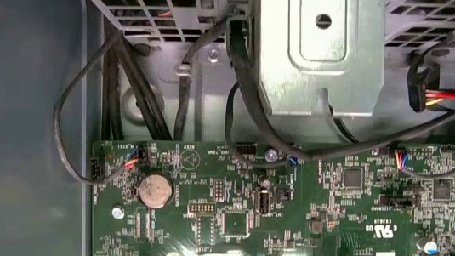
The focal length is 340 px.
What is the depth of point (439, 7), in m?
0.154
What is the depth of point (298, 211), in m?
0.211
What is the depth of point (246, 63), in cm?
13.5
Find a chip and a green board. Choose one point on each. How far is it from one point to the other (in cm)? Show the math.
Chip: at (352, 174), depth ≈ 21.2 cm
Green board: at (307, 219), depth ≈ 21.1 cm
Gap across the image ≈ 4.0 cm
Depth gap = 21.2 - 21.1 = 0.1 cm
Straight-line distance = √(gap across the image² + depth gap²) = √(4.0² + 0.1²) = 4.0 cm
